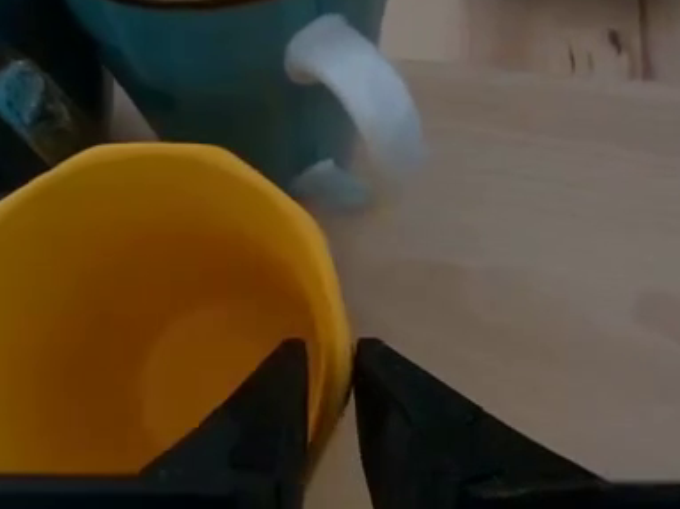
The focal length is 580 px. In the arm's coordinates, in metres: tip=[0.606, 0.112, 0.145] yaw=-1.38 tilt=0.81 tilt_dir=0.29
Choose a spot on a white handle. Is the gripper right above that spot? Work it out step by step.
White handle: pixel (370, 93)
Where the gripper would land: (341, 370)
Error right in the picture: about 0.009 m
Error up in the picture: about 0.062 m
Picture right, in the arm's axes = (cos(yaw), sin(yaw)) = (cos(-1.38), sin(-1.38)) = (0.190, -0.982)
Picture up, in the arm's axes = (-sin(yaw), cos(yaw)) = (0.982, 0.190)
Move = error right * picture right + error up * picture up = 0.009 * (0.190, -0.982) + 0.062 * (0.982, 0.190) = (0.063, 0.003) m
Target = tip + move = (0.606, 0.112) + (0.063, 0.003) = (0.669, 0.115) m
Length of the move = sqrt(0.063^2 + 0.003^2) = 0.063 m
Lined up (within 0.02 m)? 0.063 >= 0.02, so no
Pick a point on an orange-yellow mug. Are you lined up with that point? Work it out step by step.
Orange-yellow mug: pixel (98, 309)
Where the gripper would land: (341, 370)
Error right in the picture: about -0.058 m
Error up in the picture: about 0.021 m
Picture right, in the arm's axes = (cos(yaw), sin(yaw)) = (cos(-1.38), sin(-1.38)) = (0.190, -0.982)
Picture up, in the arm's axes = (-sin(yaw), cos(yaw)) = (0.982, 0.190)
Move = error right * picture right + error up * picture up = -0.058 * (0.190, -0.982) + 0.021 * (0.982, 0.190) = (0.010, 0.061) m
Target = tip + move = (0.606, 0.112) + (0.010, 0.061) = (0.616, 0.173) m
Length of the move = sqrt(0.010^2 + 0.061^2) = 0.062 m
Lined up (within 0.02 m)? 0.062 >= 0.02, so no
